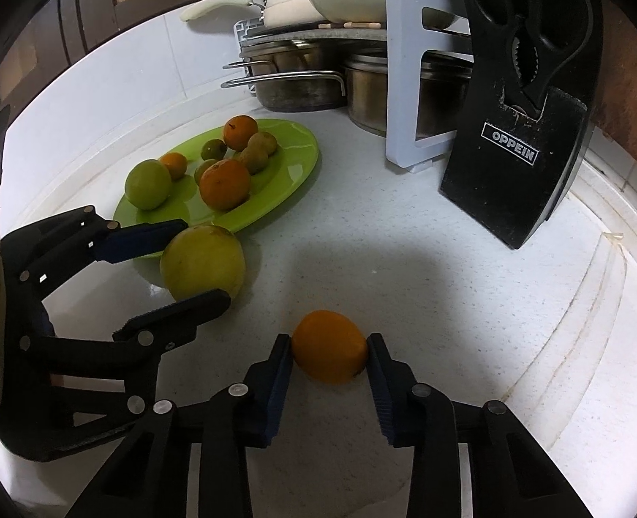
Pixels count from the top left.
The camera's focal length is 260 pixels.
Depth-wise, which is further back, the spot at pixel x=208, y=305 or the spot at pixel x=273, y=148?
the spot at pixel x=273, y=148
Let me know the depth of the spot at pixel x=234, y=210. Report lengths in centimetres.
18.8 centimetres
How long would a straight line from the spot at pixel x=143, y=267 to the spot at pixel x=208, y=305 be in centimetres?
11.8 centimetres
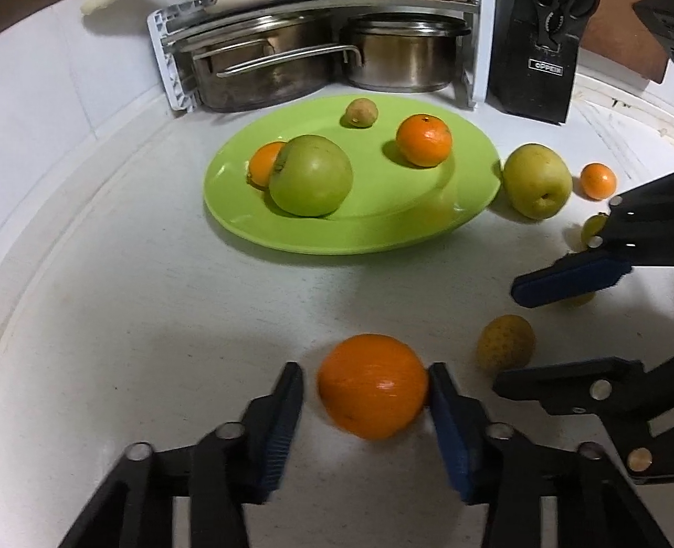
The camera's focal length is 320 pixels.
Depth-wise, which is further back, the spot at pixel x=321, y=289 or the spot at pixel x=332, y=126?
the spot at pixel x=332, y=126
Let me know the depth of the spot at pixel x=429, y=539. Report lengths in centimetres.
9.0 centimetres
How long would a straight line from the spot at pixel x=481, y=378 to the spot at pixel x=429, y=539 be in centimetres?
7.6 centimetres
